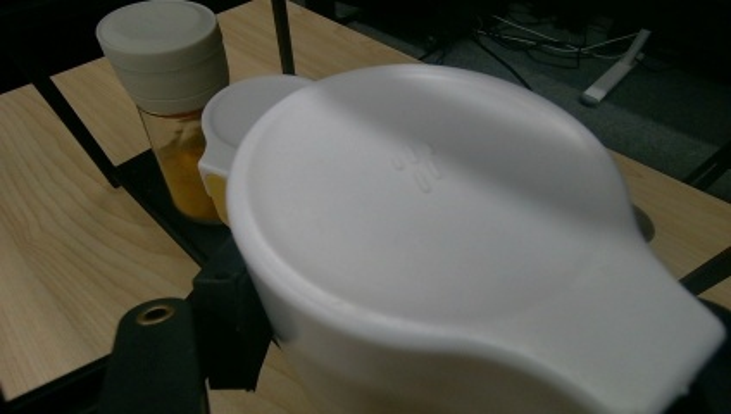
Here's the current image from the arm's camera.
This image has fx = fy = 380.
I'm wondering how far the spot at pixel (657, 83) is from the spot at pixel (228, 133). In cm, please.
I get 201.0 cm.
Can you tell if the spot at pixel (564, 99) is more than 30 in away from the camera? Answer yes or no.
yes
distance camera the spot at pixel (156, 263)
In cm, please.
About 27.2 cm.
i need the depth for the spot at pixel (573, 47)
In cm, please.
Somewhere near 171.9 cm.
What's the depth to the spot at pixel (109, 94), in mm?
Maybe 396 mm.
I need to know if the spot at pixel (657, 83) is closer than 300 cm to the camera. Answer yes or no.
yes
